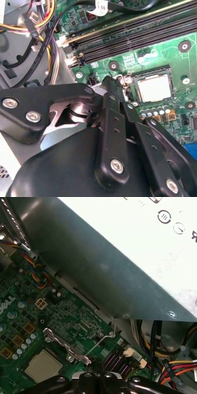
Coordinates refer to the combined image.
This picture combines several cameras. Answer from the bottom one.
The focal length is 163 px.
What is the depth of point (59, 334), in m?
0.199
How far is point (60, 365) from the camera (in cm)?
18.9
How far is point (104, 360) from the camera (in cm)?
20.0
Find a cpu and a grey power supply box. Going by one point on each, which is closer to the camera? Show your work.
Cpu: pixel (42, 365), depth: about 18.7 cm
Grey power supply box: pixel (127, 258), depth: about 6.9 cm
Comparison: 6.9 < 18.7
Closer: grey power supply box
